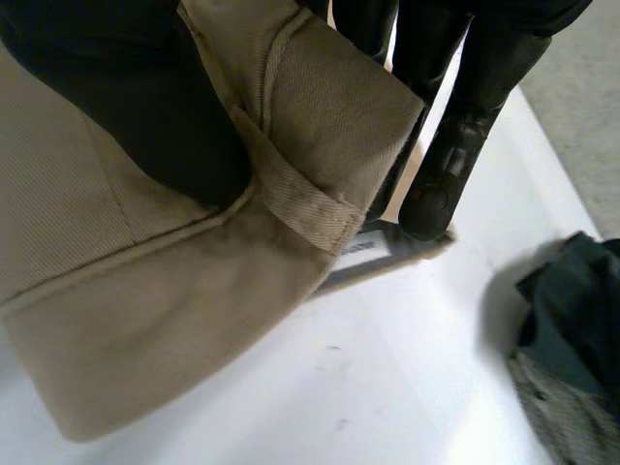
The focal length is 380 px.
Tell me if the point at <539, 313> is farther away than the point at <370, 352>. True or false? true
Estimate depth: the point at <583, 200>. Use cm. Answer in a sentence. I'd estimate 59.5 centimetres.
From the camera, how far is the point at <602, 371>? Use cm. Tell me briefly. About 22.3 centimetres from the camera.
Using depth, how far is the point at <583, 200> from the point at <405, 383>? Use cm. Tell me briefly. About 55.6 centimetres.
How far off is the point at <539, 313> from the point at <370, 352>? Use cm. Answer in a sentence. It's about 11.5 centimetres.
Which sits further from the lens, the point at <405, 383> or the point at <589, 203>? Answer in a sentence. My answer is the point at <589, 203>.
